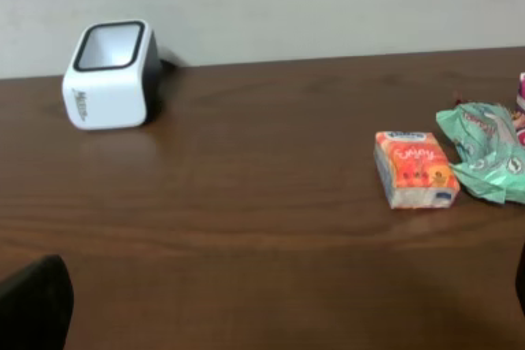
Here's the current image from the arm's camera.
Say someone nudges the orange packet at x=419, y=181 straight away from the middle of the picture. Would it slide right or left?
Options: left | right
right

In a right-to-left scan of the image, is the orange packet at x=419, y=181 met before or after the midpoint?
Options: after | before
before

